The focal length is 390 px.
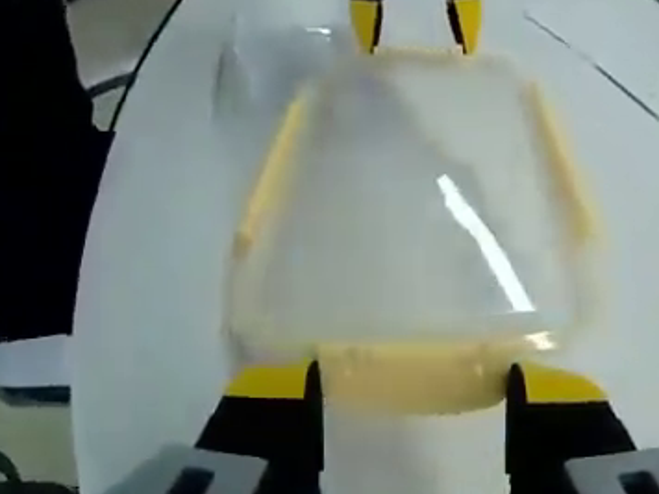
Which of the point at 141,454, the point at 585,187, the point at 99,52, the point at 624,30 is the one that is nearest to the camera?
the point at 141,454

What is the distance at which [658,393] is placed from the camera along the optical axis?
0.153 metres

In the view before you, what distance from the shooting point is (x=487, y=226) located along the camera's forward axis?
235 millimetres

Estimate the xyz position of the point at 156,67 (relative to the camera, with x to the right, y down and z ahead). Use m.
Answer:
(-0.233, -0.215, 0.428)

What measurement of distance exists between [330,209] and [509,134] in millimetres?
158

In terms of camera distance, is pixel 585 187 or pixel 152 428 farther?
pixel 585 187

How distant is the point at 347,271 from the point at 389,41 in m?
0.318

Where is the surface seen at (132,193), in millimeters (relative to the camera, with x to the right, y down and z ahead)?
(-164, -38, 291)

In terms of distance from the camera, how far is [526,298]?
0.664 feet

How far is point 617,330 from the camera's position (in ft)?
0.595

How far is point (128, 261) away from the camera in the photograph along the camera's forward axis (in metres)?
0.250

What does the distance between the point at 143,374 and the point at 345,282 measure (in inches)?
5.26

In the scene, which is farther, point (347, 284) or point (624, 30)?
point (624, 30)

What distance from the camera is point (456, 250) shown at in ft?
0.745

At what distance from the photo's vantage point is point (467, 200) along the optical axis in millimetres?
248

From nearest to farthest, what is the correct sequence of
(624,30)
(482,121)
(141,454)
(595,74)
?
(141,454) → (482,121) → (595,74) → (624,30)

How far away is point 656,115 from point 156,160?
1.681 feet

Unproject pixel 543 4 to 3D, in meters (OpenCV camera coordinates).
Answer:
(0.354, -0.419, 0.504)

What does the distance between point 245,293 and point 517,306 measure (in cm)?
15.5

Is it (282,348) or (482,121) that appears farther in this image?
(482,121)

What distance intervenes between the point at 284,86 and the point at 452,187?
0.205 meters

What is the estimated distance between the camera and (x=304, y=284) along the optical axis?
0.740 feet

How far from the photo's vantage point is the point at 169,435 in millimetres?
180
